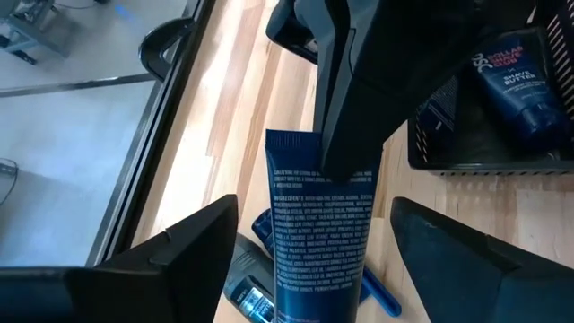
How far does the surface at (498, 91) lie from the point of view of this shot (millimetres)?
The camera is 212 mm from the surface at (498, 91).

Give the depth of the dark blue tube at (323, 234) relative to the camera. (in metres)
About 0.100 m.

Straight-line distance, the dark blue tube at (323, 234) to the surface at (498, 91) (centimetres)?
It comes to 19.7 cm.

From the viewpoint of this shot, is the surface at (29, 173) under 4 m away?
Yes.

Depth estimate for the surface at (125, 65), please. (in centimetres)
About 227.7 cm from the camera.

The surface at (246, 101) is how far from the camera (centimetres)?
Roughly 34.4 cm from the viewpoint.

